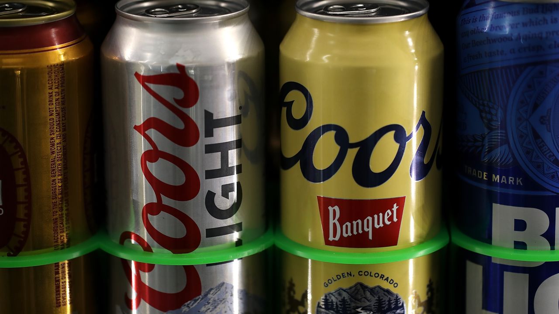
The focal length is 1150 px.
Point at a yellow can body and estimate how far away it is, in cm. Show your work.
Pixel: (361, 134)
Edges: (360, 250), (361, 24)
Size in pixels = sqrt((361 - 360)**2 + (250 - 24)**2) = 226 px
True size ~ 9.0 cm
Depth = focal length * true size / size in pixels = 1150 * 9.0 / 226 = 45.8 cm
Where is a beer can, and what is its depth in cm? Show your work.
Pixel: (363, 279)
Edges: (281, 281), (442, 278)
Size in pixels = sqrt((442 - 281)**2 + (281 - 278)**2) = 161 px
True size ~ 6.6 cm
Depth = focal length * true size / size in pixels = 1150 * 6.6 / 161 = 47.1 cm
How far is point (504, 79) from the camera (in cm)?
44.9
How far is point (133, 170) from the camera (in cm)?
46.5
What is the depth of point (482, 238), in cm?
47.3
